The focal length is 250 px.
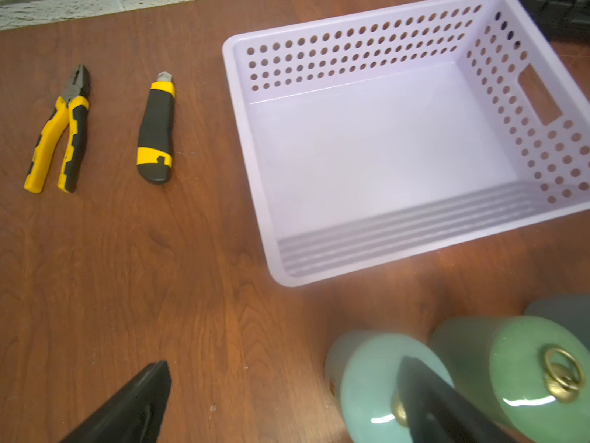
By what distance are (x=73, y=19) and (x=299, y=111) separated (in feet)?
1.261

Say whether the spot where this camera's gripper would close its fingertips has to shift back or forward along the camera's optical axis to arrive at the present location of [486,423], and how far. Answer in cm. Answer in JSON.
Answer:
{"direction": "back", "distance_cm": 3.0}

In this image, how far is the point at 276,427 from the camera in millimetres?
232

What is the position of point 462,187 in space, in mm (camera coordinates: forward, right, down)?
(312, 206, -38)

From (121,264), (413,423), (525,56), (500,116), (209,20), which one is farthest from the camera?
(209,20)

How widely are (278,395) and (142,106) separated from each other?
1.220 ft

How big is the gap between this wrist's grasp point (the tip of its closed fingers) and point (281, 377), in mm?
178

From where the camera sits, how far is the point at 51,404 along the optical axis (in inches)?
8.97

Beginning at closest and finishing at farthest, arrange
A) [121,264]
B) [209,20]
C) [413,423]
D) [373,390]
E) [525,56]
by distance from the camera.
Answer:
[413,423], [373,390], [121,264], [525,56], [209,20]

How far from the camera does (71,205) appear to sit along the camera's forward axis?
288 mm

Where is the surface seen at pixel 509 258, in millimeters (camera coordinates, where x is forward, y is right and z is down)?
(292, 245, 40)

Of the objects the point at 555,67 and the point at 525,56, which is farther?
the point at 525,56

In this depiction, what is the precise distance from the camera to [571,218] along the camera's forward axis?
308mm

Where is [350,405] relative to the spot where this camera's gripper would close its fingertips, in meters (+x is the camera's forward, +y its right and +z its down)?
(0.071, 0.040, 0.063)

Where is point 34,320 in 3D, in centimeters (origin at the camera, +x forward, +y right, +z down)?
(24.9, -27.4, 9.8)

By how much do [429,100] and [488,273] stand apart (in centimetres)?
22.1

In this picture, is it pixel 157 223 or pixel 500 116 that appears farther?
pixel 500 116

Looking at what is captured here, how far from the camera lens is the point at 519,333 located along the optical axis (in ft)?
0.610

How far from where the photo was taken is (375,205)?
0.301m

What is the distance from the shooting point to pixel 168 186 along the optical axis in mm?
299

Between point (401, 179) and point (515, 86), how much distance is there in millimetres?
164

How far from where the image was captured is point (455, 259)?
289mm

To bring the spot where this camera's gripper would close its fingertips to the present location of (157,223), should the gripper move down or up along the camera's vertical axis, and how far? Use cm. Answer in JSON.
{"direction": "up", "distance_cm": 4.9}

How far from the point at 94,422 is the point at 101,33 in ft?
1.651

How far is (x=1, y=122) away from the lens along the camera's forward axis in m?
0.317

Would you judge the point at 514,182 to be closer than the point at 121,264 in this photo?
No

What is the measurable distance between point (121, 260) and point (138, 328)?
0.073m
